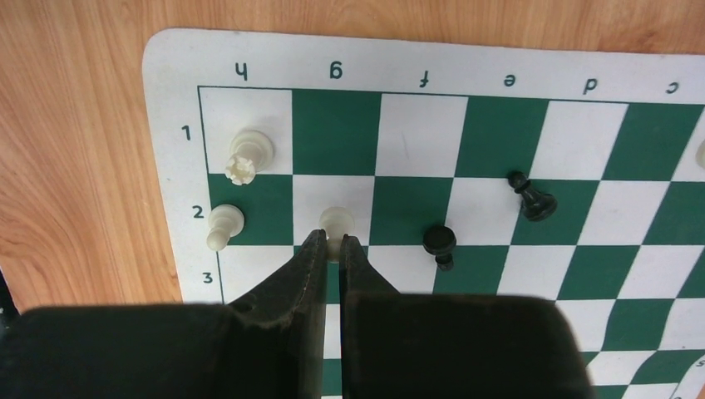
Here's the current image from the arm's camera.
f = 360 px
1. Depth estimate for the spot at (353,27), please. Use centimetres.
13.8 cm
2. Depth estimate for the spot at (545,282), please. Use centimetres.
19.6 cm
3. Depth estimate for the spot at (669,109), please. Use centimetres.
15.9 cm
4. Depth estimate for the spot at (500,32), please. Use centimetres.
14.2 cm
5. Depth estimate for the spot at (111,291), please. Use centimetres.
18.0 cm
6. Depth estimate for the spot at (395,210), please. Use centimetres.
17.1 cm
